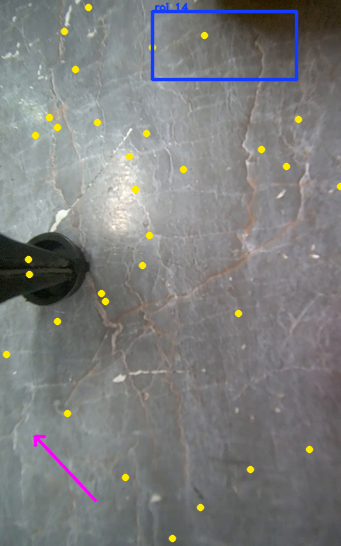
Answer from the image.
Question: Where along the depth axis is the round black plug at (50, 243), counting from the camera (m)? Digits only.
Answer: 0.096

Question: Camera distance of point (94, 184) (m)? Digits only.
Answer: 0.099

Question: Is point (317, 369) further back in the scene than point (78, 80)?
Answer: no

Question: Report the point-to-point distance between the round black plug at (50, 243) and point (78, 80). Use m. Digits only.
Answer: 0.095

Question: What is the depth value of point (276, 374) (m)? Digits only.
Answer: 0.074

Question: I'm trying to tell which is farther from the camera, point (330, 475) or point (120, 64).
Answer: point (120, 64)

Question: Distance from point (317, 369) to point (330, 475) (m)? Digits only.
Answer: 0.036

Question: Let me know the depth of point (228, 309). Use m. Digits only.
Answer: 0.079

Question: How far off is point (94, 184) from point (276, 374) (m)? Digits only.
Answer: 0.116

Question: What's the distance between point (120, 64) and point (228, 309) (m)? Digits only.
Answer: 0.137

